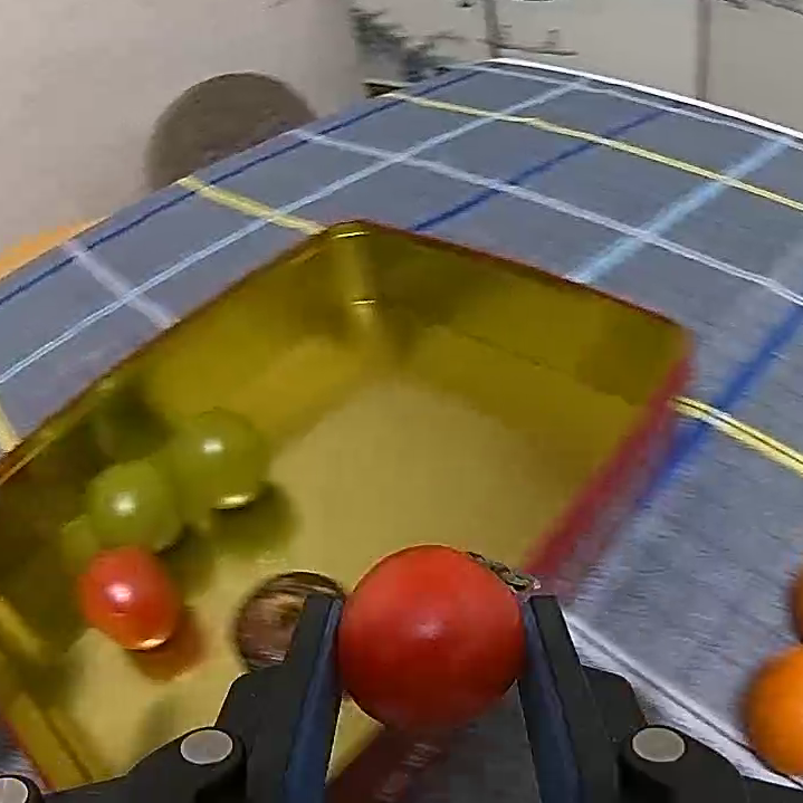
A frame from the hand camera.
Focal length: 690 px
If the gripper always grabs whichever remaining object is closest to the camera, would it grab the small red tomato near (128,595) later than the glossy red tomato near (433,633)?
yes
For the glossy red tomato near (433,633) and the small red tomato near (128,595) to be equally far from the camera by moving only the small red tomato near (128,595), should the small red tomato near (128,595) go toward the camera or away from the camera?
toward the camera
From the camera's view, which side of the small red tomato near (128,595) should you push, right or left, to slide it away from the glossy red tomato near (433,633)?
right
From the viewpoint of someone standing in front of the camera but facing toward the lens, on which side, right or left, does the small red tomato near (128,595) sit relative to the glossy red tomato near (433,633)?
right
